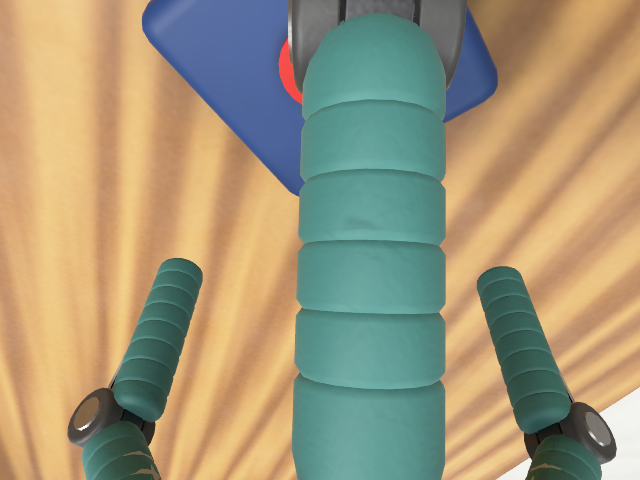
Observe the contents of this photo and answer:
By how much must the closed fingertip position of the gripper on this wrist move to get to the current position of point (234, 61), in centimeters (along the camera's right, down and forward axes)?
(-3.4, -4.7, 2.2)

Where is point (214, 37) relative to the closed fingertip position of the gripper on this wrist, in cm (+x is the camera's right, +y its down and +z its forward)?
(-3.9, -5.3, 1.7)

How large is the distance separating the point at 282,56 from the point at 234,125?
0.109ft

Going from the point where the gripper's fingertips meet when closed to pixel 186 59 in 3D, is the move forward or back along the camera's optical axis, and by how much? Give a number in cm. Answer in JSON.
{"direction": "forward", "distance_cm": 2.2}

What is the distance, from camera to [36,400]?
16.92 inches

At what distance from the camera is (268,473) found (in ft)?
1.780

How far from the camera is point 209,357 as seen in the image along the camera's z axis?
1.223 ft

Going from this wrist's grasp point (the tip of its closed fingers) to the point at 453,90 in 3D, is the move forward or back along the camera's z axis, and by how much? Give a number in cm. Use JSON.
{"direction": "forward", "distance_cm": 2.7}

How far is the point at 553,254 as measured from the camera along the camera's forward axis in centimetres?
28.4

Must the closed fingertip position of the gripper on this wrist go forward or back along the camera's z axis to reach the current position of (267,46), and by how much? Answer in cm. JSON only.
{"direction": "forward", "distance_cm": 1.8}

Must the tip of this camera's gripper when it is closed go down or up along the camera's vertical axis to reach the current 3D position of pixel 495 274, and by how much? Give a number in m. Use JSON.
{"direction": "down", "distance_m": 0.021}

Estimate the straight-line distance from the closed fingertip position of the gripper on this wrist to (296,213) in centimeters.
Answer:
13.7

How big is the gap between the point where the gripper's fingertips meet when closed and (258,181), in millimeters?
128

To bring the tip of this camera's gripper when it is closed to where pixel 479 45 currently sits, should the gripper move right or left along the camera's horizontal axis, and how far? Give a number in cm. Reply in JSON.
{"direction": "right", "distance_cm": 4.4}

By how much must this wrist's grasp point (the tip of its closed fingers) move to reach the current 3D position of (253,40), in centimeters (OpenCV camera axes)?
(-2.7, -5.2, 1.7)

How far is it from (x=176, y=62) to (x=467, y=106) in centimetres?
9.9

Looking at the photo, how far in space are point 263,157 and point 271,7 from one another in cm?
5.4

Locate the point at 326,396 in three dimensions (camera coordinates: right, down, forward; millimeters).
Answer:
(1, 13, 38)

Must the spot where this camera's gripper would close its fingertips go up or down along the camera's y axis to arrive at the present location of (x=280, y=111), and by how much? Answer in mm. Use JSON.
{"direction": "up", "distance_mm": 34}

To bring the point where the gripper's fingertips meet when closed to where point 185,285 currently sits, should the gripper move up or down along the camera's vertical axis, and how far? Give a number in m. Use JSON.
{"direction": "down", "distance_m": 0.024}
